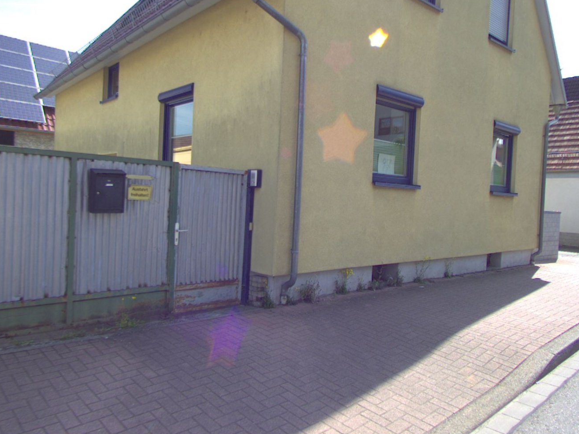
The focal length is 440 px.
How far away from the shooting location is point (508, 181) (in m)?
9.40

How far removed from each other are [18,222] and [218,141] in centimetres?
220

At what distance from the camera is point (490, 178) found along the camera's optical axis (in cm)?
886

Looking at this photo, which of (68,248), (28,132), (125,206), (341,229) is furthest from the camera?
(28,132)

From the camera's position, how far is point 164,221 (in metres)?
4.64

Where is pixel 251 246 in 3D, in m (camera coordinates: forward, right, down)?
(4.91, -0.44, 0.32)

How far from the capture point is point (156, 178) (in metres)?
4.53

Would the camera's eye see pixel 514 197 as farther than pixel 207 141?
Yes

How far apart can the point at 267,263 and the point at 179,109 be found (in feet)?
7.37

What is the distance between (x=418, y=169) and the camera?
23.5 feet

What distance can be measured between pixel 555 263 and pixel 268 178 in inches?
368

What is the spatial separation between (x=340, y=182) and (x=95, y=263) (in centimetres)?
324

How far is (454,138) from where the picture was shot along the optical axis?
779 centimetres

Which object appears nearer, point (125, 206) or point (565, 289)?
point (125, 206)

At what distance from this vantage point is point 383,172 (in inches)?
267

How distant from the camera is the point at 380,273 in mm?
6763

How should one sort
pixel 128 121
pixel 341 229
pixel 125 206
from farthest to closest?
pixel 128 121 > pixel 341 229 > pixel 125 206

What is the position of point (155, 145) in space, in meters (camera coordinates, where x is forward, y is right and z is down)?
(5.99, -1.87, -0.96)

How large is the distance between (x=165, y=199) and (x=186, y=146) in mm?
1069

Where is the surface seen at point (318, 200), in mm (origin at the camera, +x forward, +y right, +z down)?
(5664, 368, -200)

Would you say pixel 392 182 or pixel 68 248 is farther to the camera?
pixel 392 182

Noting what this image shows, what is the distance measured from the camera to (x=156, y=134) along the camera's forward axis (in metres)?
5.98

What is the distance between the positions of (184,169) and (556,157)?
16689 millimetres
